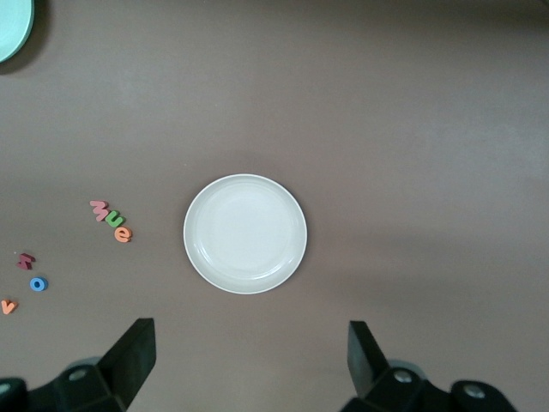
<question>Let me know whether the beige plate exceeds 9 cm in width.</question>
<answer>Yes</answer>
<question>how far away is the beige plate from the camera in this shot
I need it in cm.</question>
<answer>55.3 cm</answer>
